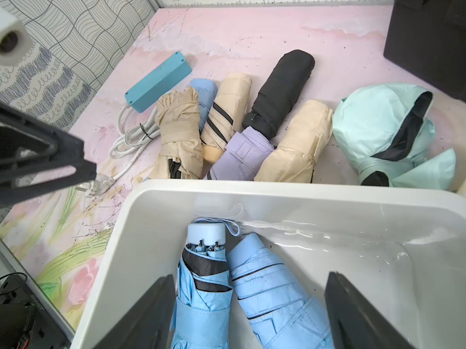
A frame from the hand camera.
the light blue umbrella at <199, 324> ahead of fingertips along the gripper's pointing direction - 0.072 metres
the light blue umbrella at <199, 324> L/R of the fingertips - left
